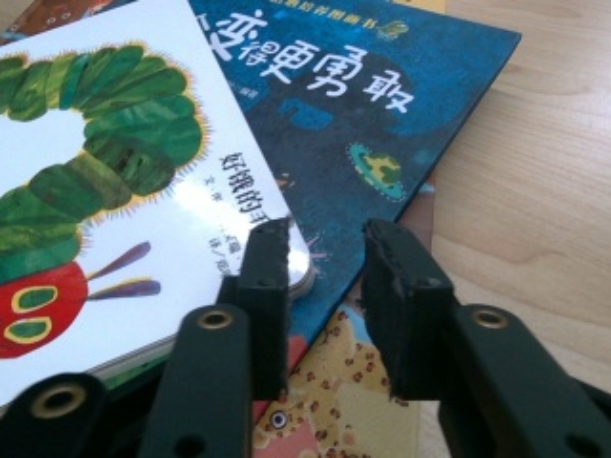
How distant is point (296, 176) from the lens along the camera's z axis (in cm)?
15.7

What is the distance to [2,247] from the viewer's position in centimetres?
13.7

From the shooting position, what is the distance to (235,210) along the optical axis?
13.6 centimetres

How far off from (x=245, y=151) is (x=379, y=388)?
0.090m

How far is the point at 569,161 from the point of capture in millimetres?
181

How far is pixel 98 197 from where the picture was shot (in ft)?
0.473

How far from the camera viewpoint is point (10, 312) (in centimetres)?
12.5

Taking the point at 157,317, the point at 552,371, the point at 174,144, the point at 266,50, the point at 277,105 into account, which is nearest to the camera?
the point at 552,371

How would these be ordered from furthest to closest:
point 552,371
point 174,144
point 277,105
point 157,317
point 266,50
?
point 266,50
point 277,105
point 174,144
point 157,317
point 552,371

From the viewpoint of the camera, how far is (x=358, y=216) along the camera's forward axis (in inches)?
5.71

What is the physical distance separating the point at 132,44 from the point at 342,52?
0.098 metres

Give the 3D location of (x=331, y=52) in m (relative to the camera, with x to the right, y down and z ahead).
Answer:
(0.012, -0.083, 0.195)

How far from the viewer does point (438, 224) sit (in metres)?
0.172

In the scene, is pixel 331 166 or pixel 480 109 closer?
pixel 331 166

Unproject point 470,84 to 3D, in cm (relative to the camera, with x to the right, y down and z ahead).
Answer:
(6.9, -6.0, 17.4)

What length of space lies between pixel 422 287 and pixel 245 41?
17.7cm

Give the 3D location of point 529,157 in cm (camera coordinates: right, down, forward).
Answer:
(9.9, -3.2, 18.5)

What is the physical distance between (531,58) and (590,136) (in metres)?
0.059

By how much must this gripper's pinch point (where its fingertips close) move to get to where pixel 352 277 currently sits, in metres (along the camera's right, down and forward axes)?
(0.009, 0.009, 0.020)

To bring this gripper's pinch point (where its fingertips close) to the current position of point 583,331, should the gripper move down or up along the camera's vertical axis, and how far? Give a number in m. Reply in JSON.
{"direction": "down", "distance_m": 0.028}

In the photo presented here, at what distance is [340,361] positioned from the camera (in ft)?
0.415

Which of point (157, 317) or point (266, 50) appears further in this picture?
point (266, 50)

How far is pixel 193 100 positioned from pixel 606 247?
16.9 cm

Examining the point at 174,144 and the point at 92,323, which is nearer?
the point at 92,323

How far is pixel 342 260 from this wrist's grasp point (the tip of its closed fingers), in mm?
25

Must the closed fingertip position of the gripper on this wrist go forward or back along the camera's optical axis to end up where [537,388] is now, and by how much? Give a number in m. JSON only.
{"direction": "back", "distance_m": 0.058}

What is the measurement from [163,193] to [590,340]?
15.3 cm
